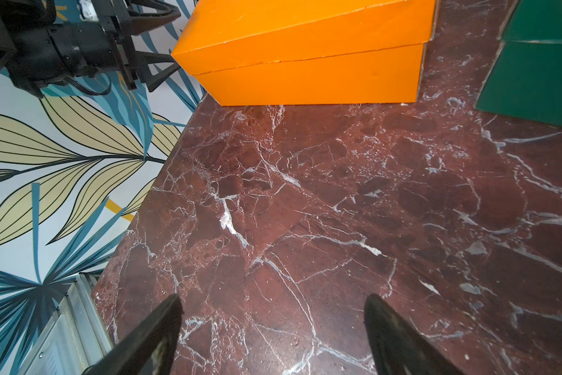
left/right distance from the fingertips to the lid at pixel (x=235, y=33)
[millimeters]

left: 47

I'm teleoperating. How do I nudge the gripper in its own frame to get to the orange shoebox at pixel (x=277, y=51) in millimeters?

right: 5, then up: 108, then forward: 226

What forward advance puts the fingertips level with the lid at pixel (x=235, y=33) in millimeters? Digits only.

249

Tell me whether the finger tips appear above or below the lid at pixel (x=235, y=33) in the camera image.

below

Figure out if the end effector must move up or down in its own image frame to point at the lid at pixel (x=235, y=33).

up

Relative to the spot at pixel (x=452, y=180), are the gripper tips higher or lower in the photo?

lower

